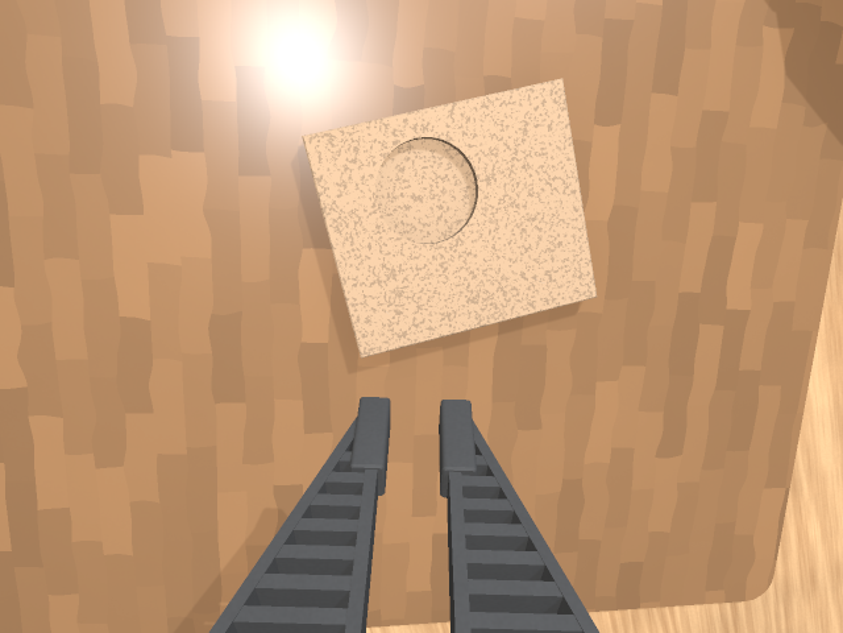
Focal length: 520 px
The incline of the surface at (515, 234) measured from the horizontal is 0°.
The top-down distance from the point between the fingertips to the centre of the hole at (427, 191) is 0.054 meters.
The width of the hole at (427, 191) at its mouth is 0.033 meters.
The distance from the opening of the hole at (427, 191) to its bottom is 0.004 meters.
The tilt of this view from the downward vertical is 13°.
